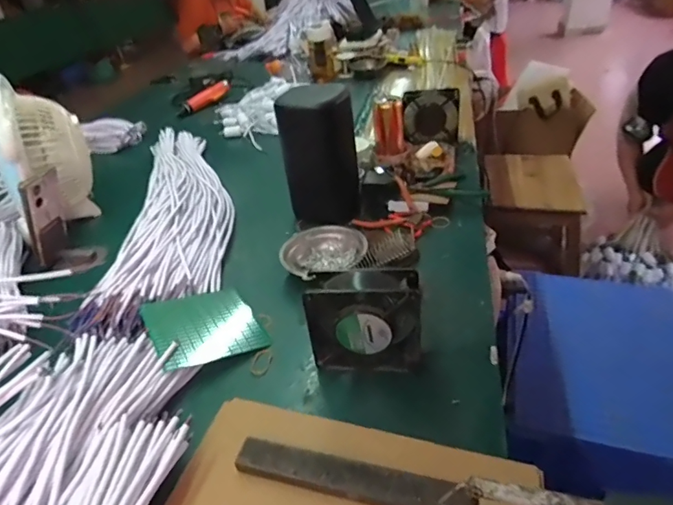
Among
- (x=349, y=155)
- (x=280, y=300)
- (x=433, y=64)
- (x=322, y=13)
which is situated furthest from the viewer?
(x=322, y=13)

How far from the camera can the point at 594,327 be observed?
3.158ft

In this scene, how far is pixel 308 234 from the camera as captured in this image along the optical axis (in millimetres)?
720

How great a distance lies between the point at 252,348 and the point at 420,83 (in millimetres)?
1272

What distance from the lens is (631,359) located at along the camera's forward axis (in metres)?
0.902

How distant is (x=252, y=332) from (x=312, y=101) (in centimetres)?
36.9

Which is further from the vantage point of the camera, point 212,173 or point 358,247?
point 212,173

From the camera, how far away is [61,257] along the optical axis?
77.4cm

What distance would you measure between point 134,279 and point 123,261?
0.205 feet

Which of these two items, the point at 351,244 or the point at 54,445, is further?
the point at 351,244

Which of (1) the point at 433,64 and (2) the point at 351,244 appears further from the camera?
(1) the point at 433,64

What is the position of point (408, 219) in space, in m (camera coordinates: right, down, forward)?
(0.118, -0.055, 0.753)

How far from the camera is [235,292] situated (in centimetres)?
65.3

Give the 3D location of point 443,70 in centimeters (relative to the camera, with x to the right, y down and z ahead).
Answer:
(36.3, -62.0, 154.5)

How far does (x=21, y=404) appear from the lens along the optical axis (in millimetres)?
472

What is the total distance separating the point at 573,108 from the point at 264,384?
6.585 feet

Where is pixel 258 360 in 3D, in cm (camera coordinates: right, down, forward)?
(-9.5, 13.2, 54.4)

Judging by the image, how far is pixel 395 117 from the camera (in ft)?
2.875

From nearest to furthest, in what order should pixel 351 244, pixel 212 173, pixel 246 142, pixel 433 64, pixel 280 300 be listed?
pixel 280 300
pixel 351 244
pixel 212 173
pixel 246 142
pixel 433 64

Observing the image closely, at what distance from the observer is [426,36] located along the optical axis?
2.127 metres

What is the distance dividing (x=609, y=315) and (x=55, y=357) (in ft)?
3.412

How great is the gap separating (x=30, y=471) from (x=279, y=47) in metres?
2.063

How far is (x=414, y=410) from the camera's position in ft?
1.574
